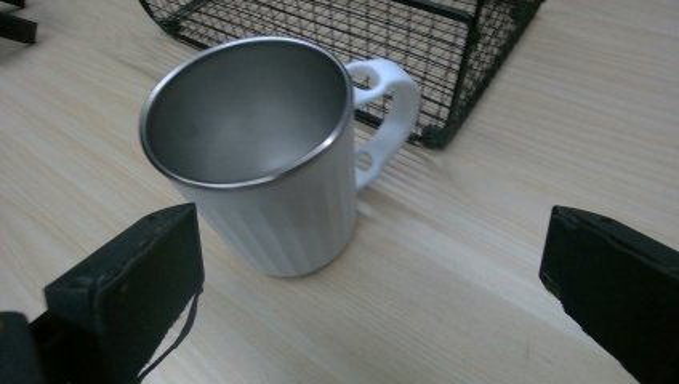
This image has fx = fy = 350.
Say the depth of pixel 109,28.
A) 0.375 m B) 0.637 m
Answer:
A
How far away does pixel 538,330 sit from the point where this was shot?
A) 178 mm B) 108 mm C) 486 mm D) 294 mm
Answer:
A
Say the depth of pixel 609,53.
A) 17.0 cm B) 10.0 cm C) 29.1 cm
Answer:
C
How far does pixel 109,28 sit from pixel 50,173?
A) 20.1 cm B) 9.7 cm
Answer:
A
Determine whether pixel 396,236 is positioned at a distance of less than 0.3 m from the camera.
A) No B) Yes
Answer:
B
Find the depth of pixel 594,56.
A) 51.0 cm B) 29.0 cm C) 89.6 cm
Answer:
B
